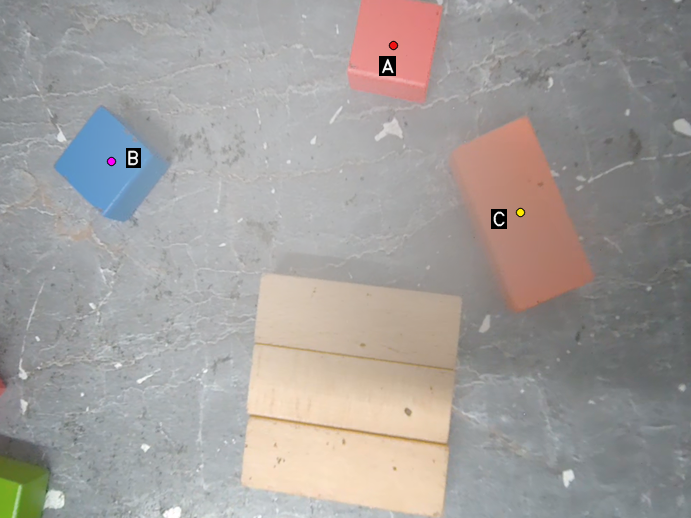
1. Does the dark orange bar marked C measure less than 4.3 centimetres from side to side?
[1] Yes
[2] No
1
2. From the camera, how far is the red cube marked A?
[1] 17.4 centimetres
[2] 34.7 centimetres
1
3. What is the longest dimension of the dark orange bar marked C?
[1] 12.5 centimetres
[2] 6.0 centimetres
2
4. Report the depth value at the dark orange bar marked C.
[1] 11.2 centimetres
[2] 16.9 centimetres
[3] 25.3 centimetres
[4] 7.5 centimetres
2
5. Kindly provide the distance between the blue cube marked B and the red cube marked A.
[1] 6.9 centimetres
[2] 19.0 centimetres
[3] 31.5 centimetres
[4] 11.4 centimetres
4
